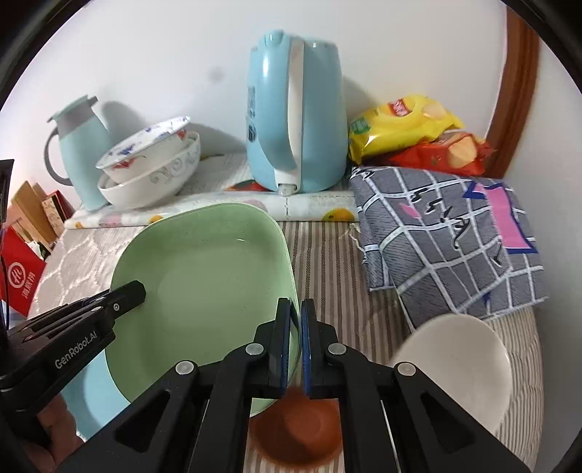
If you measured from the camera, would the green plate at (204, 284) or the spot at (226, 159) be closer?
the green plate at (204, 284)
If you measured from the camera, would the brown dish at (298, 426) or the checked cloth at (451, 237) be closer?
the brown dish
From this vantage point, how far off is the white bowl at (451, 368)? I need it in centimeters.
13.4cm
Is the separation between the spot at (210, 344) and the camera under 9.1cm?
no
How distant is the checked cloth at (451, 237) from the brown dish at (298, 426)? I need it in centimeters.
23.1cm
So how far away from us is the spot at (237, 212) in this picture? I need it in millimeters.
164mm
